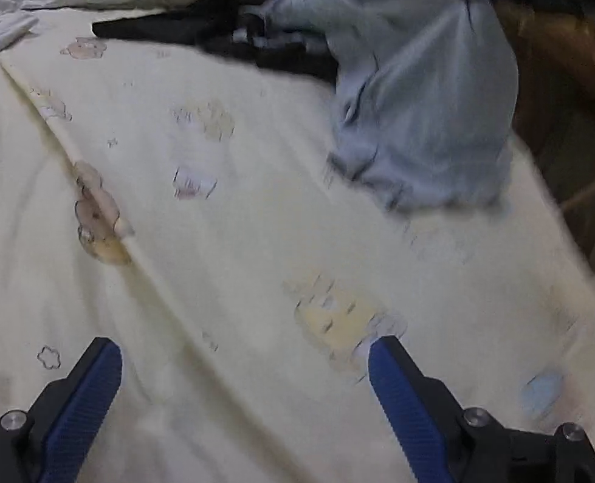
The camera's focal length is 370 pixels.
Prompt: Which has the lower depth value, the bare cartoon-print sheet at column 244, row 237 or the surface at column 225, row 156?
Response: the bare cartoon-print sheet at column 244, row 237

Prompt: How much is the distance from the bare cartoon-print sheet at column 244, row 237 to the surface at column 255, row 294?
Response: 41 millimeters

Prompt: What's the straight distance from the surface at column 225, row 156 over to the surface at column 273, row 96?
Response: 124 millimeters

Prompt: please estimate depth for the surface at column 255, row 294
Response: 194 millimeters

Prompt: Camera-to-surface at column 72, row 413 range?
Response: 73 millimeters

Prompt: At what distance from the camera does the surface at column 494, row 251 appear?
Response: 275 millimeters

Prompt: Estimate how far from the lens the surface at column 512, row 189 is.
Response: 365 millimeters

Prompt: In terms of depth, which comes first from the camera: the surface at column 273, row 96 or the surface at column 62, row 288?
Response: the surface at column 62, row 288

